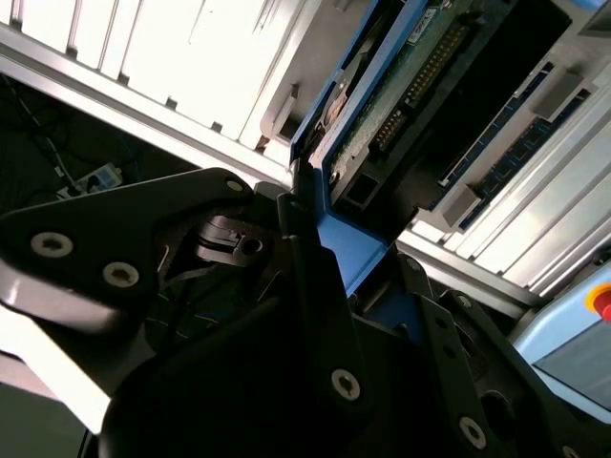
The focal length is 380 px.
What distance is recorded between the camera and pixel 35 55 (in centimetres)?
28.3

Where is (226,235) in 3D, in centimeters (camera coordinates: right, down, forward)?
(-2.2, 0.2, 10.6)

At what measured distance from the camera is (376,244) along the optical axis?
124 mm

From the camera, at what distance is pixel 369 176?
0.12 m

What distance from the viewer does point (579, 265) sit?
1.259ft

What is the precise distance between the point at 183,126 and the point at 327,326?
0.918 ft

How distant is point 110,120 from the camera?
1.011ft

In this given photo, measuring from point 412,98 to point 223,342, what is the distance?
0.08 m

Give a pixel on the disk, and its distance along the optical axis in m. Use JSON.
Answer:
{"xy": [405, 80], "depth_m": 0.115}

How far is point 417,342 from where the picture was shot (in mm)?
92

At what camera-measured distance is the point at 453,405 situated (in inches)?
2.84

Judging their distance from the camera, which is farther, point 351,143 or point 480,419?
point 351,143

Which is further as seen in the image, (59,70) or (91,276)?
(59,70)

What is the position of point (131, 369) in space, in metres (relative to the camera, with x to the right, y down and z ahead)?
(-0.030, 0.025, 0.064)

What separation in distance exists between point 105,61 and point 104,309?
0.29 meters

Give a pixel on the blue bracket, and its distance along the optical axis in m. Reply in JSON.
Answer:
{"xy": [347, 244], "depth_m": 0.124}

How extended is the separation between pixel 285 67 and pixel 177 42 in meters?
0.08

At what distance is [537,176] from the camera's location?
335mm

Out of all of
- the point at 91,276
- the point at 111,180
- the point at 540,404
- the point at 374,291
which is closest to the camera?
the point at 91,276
